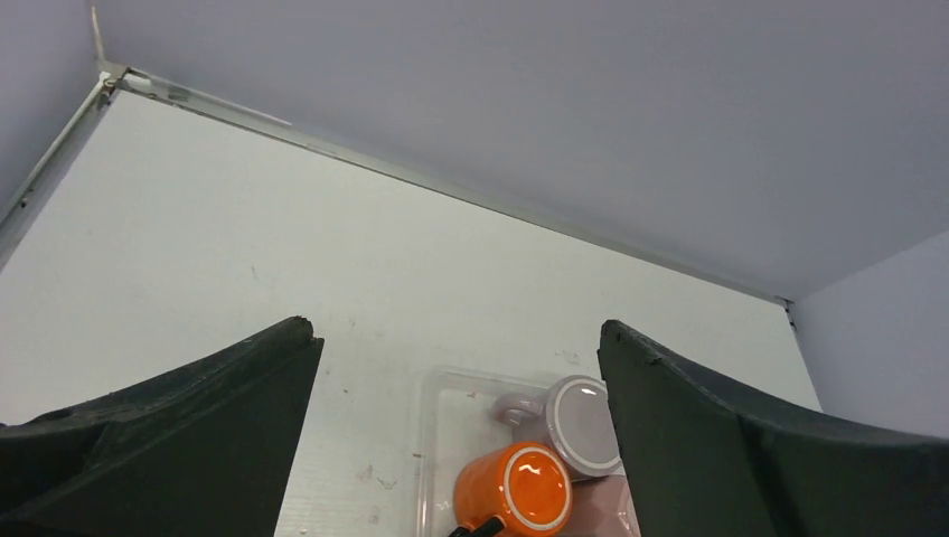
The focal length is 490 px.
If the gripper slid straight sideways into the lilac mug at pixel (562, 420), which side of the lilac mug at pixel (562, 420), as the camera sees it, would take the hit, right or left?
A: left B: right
A
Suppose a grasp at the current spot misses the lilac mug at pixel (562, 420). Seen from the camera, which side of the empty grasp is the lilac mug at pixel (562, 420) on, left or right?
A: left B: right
B
